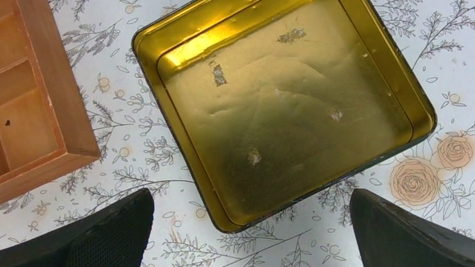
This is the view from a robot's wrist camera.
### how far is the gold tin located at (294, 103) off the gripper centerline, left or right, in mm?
35 mm right.

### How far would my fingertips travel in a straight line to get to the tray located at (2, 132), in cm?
29.6 cm.

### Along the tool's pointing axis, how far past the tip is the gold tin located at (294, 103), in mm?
139 mm.

